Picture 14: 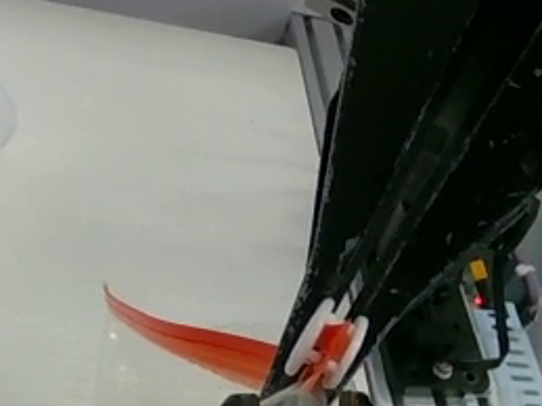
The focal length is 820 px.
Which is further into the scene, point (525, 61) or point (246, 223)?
Point (246, 223).
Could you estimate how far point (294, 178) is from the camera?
0.62 metres.
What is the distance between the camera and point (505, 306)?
0.59 metres.
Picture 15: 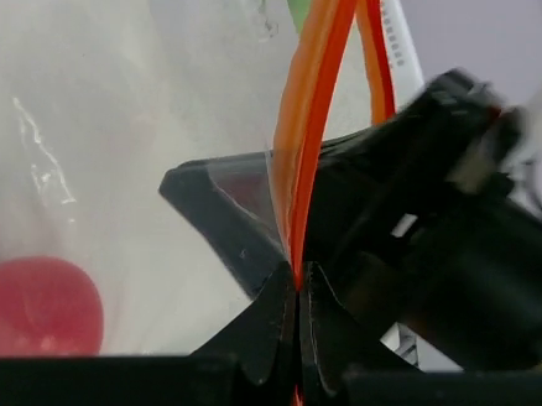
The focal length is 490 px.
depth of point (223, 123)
0.46 metres.
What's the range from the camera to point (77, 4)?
0.36 metres.
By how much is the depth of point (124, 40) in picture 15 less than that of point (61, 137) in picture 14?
0.20 metres.
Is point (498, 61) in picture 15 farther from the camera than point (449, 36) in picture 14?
Yes.
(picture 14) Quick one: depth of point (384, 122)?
0.14 metres.
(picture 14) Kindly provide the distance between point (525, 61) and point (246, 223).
0.45 metres.
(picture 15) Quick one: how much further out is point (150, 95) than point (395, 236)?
0.26 metres.
